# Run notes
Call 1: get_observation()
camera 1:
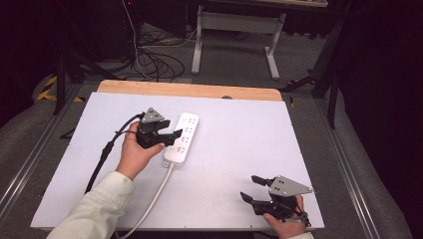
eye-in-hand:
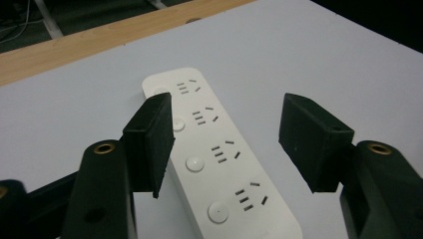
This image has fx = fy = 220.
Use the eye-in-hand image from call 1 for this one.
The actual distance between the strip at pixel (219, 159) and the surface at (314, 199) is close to 9.8 cm.
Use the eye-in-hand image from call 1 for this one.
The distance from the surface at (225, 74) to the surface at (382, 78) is 23.0 cm.
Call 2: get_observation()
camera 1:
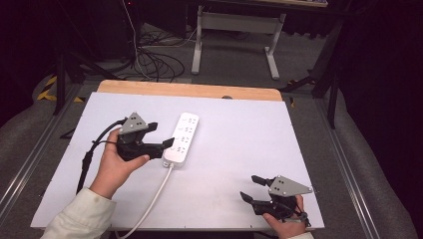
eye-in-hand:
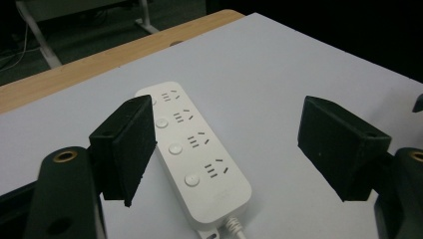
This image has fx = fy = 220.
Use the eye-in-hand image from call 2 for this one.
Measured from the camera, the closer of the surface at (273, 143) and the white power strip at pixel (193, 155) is the white power strip at pixel (193, 155).
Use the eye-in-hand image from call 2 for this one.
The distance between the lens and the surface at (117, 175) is 7.5 cm.
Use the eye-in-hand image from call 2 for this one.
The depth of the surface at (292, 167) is 27.1 cm.
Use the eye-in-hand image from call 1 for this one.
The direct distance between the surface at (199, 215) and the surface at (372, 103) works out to 26.6 cm.
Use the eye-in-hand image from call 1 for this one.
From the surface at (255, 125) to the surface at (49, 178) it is 20.7 cm.
